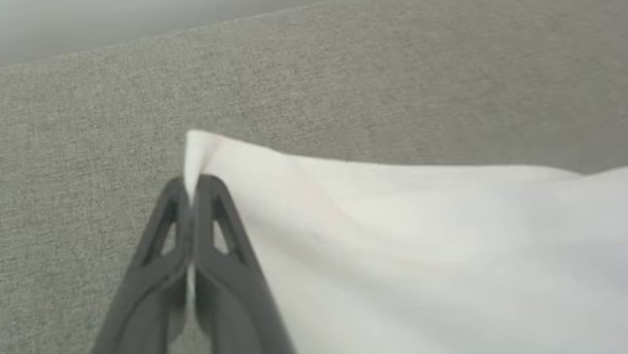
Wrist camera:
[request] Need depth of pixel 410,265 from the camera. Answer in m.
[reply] approximately 0.175 m
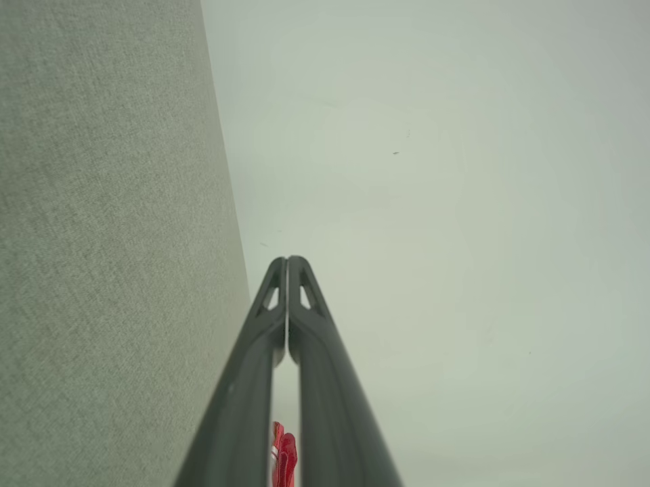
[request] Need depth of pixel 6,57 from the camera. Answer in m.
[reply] approximately 0.124 m
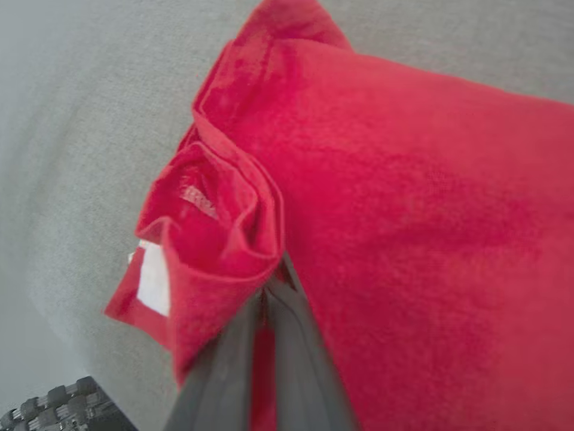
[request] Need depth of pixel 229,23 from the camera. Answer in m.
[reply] approximately 0.199 m
